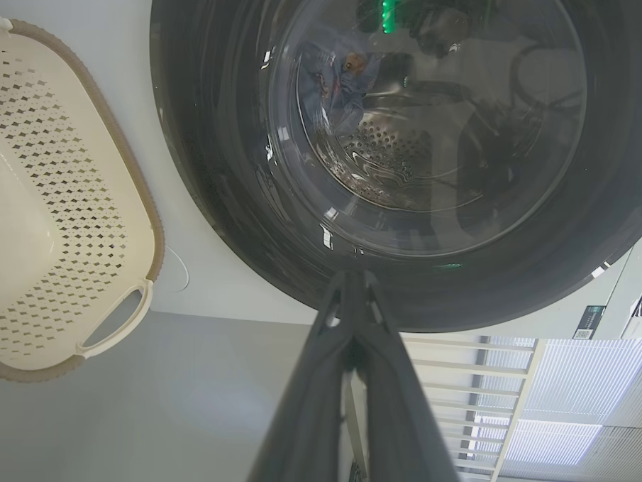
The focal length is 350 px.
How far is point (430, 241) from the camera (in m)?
0.388
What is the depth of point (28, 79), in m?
0.325
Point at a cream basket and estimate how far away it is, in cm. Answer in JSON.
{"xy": [37, 245], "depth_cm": 41.0}
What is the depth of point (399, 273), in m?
0.386
